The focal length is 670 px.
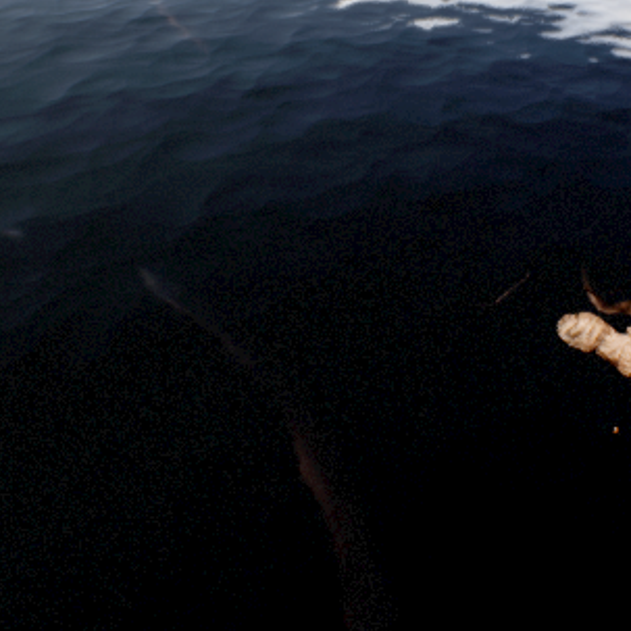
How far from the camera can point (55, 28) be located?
62269 millimetres

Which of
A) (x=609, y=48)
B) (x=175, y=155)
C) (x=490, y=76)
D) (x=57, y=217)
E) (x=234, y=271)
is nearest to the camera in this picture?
(x=234, y=271)

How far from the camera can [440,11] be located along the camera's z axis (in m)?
66.9

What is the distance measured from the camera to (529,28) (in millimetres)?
63223

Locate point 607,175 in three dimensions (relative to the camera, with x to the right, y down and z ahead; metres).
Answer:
(19.72, -9.22, 42.14)

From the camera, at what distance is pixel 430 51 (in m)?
58.5

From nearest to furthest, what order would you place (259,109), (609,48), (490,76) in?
(259,109)
(490,76)
(609,48)

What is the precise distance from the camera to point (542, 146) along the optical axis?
45140mm

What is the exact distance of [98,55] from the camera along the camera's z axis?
189 feet

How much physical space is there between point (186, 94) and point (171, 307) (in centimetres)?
2397

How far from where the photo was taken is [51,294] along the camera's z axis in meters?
35.8

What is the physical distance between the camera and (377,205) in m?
40.4

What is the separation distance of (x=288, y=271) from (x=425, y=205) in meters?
9.95

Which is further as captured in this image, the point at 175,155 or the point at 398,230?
the point at 175,155

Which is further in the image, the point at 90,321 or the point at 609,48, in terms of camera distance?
the point at 609,48

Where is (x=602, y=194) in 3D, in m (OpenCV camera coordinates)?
(18.58, -7.59, 40.52)

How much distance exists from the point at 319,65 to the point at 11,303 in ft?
106

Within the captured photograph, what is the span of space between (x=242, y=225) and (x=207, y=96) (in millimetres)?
17444

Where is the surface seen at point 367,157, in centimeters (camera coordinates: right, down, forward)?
(341, -1070, 4455)

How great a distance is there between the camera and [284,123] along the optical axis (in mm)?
48288

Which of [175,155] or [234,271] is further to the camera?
[175,155]

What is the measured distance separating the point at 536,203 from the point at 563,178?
13.1ft

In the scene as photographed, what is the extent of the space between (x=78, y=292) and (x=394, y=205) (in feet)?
57.5
